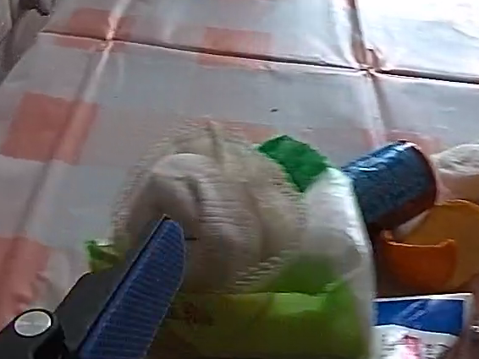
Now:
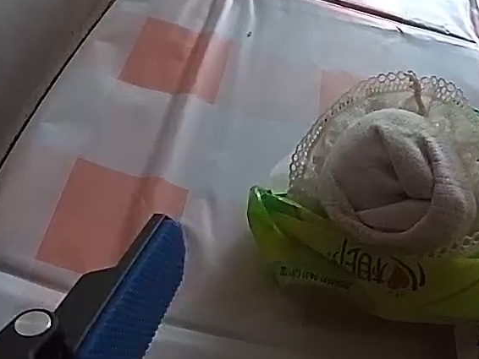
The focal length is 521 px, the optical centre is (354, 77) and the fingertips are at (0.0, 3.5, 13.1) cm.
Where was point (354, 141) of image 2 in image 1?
[139, 188]
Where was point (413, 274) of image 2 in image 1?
[200, 312]
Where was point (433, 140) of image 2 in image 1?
[207, 181]
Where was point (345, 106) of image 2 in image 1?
[158, 155]
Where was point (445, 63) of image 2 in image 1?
[316, 95]
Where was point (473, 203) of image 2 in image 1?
[254, 239]
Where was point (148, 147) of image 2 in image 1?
[18, 211]
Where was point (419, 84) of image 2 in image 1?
[213, 127]
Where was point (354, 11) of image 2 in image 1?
[224, 56]
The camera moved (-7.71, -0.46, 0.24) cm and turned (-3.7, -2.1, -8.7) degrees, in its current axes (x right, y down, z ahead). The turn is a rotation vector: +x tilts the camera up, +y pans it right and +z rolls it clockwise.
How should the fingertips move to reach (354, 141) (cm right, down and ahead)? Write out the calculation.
Same point in image 1: (139, 188)
Lens distortion: too large to triangulate
Depth by eye: about 17.9 cm
Right of the camera = (x - centre x) * depth / focal length = (354 - 354) * 17.9 / 521 = 0.0 cm
Down from the camera = (y - centre y) * depth / focal length = (141 - 77) * 17.9 / 521 = 2.2 cm
From the fingertips = (right, down, depth) - fingertips = (0.0, 2.2, 17.9) - (0.0, 3.5, 13.1) = (0.0, -1.3, 4.8) cm
Would closing now pinch that exact spot? no
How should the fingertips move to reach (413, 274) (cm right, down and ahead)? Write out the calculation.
Same point in image 1: (200, 312)
Lens distortion: too large to triangulate
Depth by eye: about 16.3 cm
Right of the camera: about 2.0 cm
Down from the camera: about 6.5 cm
From the fingertips = (right, down, depth) - fingertips = (2.0, 6.5, 16.3) - (0.0, 3.5, 13.1) = (2.0, 3.0, 3.2) cm
Would closing now pinch that exact spot? no
